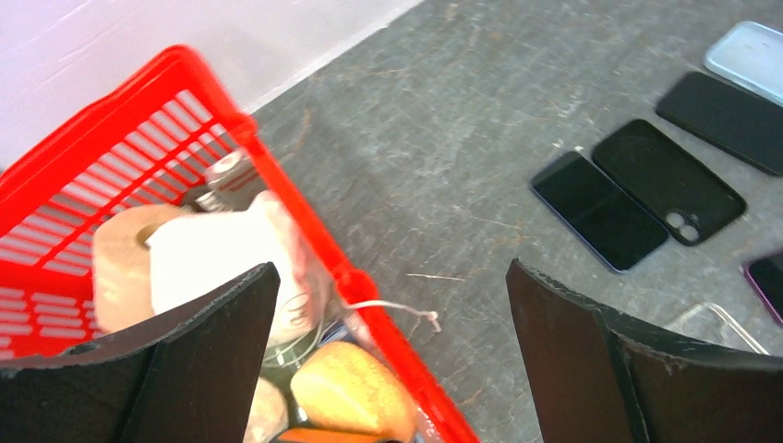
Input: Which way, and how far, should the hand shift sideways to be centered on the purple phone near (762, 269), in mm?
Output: Looks like 357 millimetres to the right.
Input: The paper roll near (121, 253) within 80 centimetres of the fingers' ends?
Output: Yep
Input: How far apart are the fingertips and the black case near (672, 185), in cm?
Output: 41.9 centimetres away.
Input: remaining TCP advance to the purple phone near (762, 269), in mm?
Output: 127 millimetres more.
